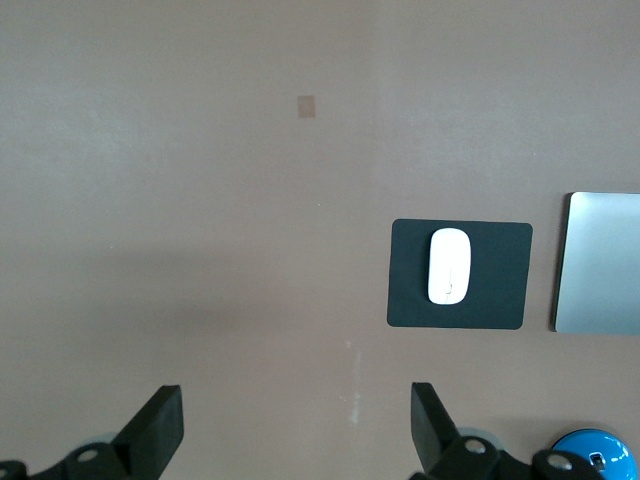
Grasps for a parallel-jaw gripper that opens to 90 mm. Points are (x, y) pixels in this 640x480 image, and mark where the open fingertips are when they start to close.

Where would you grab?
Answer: [[420, 265], [473, 265]]

